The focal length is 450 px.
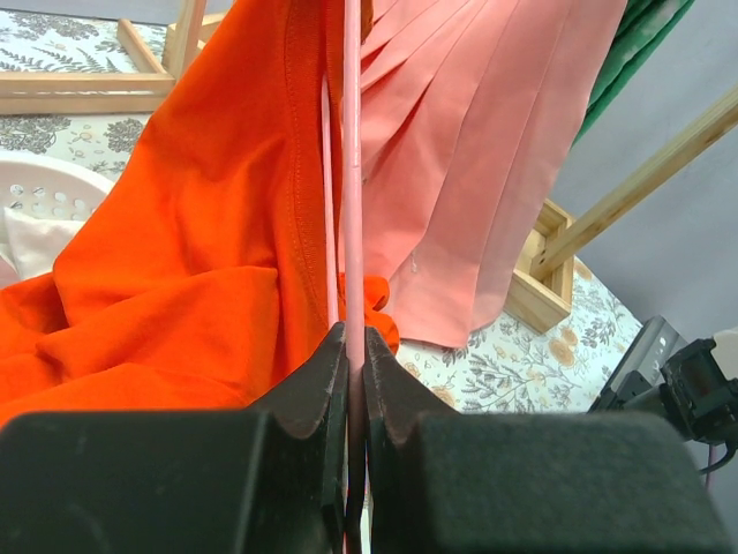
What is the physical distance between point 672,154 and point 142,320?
0.533m

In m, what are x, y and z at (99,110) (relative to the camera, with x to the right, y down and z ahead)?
(-0.257, -0.168, 0.441)

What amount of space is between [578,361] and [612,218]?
0.180 m

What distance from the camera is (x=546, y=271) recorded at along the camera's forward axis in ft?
2.005

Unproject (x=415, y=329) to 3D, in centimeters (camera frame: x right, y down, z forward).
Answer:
(5.5, 4.8, 45.0)

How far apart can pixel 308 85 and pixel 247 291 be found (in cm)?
10.4

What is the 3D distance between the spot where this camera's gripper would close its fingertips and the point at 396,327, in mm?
259

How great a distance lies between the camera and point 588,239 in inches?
22.21

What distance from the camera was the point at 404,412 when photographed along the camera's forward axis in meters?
0.078

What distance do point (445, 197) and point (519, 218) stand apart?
0.074 m

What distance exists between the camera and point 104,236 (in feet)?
0.801

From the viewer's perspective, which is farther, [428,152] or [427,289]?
[427,289]

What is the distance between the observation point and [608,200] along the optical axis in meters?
0.545

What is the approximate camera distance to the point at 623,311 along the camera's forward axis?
701mm

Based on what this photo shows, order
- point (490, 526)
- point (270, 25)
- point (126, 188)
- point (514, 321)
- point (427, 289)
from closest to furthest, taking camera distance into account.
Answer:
point (490, 526), point (270, 25), point (126, 188), point (427, 289), point (514, 321)

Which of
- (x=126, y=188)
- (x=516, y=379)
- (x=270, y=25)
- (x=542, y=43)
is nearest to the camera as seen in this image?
(x=270, y=25)

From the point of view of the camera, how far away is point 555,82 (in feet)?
1.160

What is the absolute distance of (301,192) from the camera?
0.237 meters

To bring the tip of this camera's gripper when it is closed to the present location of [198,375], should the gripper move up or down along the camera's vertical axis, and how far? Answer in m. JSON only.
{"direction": "down", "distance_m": 0.026}

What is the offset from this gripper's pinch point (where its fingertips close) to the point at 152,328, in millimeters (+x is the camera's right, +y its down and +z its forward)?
(-94, 4, 57)

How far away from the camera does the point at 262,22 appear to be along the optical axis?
0.697 ft

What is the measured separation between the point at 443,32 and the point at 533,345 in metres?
0.357

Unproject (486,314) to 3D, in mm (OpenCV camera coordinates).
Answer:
(141, 37, 506)

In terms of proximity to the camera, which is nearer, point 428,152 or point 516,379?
point 428,152

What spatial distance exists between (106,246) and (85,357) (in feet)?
0.238

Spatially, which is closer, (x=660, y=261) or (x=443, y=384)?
(x=443, y=384)

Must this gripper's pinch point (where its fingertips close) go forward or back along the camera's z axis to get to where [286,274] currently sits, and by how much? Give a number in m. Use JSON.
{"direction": "forward", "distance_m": 0.093}
